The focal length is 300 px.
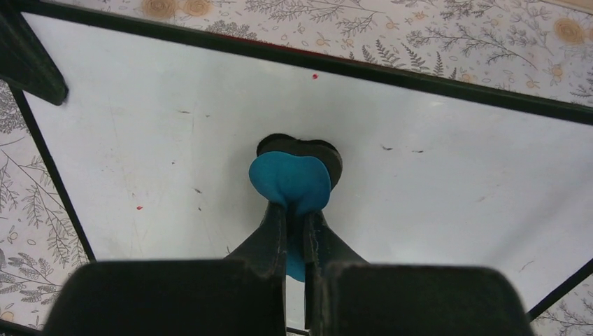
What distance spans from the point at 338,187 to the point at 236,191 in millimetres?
54

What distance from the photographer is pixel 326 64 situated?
116mm

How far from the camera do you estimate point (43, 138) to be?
0.160 metres

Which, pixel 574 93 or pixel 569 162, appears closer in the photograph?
pixel 569 162

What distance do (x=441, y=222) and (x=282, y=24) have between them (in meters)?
0.285

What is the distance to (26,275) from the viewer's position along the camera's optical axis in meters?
0.256

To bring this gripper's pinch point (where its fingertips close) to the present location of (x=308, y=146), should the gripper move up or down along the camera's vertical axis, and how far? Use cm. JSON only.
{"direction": "up", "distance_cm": 2.8}

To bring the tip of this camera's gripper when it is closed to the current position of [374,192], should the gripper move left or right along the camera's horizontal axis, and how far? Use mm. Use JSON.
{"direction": "right", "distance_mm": 38}

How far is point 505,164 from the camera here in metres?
0.131

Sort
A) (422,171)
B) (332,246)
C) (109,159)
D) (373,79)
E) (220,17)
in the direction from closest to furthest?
(332,246) < (373,79) < (422,171) < (109,159) < (220,17)

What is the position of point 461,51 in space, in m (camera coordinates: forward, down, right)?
(0.353, -0.141, 0.191)

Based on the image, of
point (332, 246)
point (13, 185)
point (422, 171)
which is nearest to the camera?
point (332, 246)

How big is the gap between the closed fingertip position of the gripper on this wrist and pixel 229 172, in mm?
39

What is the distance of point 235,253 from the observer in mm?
83

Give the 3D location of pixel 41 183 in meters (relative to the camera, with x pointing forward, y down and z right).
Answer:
(0.277, 0.011, -0.238)

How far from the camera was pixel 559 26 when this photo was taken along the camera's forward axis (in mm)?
375

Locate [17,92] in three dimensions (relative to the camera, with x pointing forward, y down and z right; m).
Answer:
(0.145, -0.038, -0.135)

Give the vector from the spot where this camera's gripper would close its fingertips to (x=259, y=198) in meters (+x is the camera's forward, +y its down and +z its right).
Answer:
(0.013, -0.003, -0.020)

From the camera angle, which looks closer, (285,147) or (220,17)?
(285,147)

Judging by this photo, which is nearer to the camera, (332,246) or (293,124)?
(332,246)

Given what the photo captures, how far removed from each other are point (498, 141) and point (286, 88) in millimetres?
91

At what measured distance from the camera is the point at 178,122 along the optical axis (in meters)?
0.140

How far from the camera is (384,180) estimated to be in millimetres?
144

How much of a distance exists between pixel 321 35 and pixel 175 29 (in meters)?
0.259

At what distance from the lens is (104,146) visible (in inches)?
6.16

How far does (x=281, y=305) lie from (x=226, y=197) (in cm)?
11.4

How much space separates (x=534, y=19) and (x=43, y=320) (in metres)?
0.608
